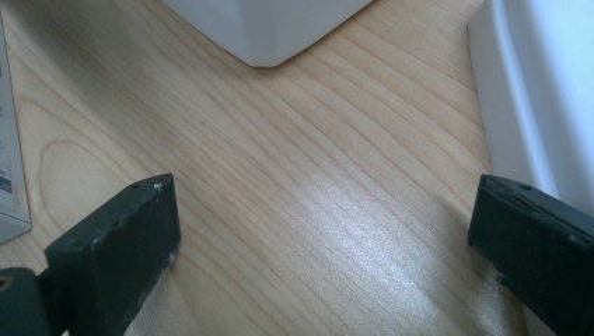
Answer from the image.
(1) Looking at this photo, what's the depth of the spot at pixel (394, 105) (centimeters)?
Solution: 12.1 cm, roughly.
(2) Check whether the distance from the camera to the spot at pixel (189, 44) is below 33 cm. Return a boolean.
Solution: true
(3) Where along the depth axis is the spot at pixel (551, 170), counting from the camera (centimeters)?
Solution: Looks like 8.8 cm.
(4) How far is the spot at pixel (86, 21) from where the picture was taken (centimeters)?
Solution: The depth is 14.4 cm.
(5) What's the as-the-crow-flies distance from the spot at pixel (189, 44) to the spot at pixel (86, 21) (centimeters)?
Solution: Roughly 5.5 cm in a straight line.
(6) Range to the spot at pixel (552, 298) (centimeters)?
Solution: The spot at pixel (552, 298) sits about 6.1 cm away.
